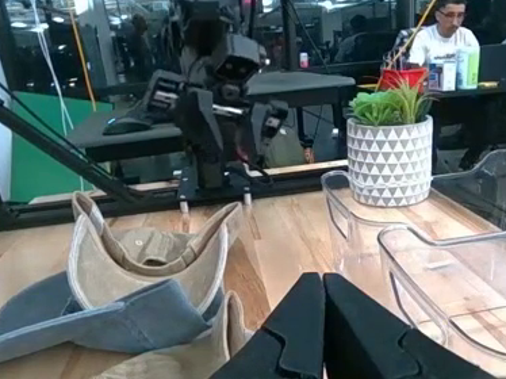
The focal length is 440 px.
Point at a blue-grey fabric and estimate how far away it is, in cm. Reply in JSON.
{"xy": [152, 321], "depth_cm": 35.0}
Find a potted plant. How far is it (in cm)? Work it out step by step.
Position in the image: (390, 125)
Endpoints: (390, 90), (390, 206)
Size in pixels = 206 - 90 = 116 px
Physical size: about 17.8 cm
Depth = focal length * physical size / size in pixels = 440 * 17.8 / 116 = 67.5 cm
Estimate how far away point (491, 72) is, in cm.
279.7
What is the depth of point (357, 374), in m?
0.074
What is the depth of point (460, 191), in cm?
68.5
